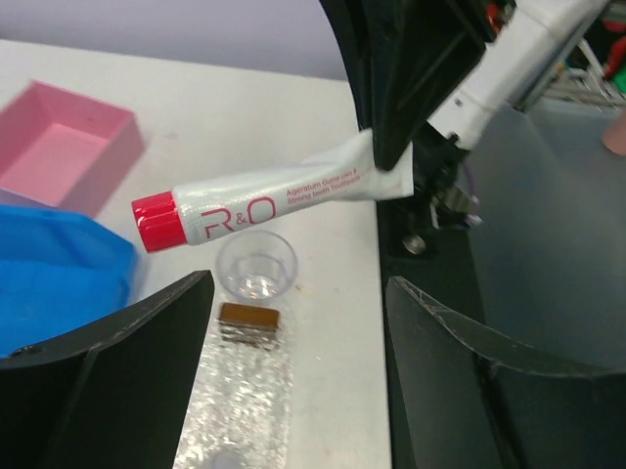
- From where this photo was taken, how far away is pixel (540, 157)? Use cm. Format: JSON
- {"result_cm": 67.3}
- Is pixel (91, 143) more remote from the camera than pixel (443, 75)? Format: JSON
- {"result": true}
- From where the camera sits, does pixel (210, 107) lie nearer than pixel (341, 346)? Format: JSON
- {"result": false}
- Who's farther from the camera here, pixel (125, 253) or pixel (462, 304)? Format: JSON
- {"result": "pixel (462, 304)"}
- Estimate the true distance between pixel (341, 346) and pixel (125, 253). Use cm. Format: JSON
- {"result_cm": 26.8}
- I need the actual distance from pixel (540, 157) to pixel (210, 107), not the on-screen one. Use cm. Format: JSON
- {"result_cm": 57.7}
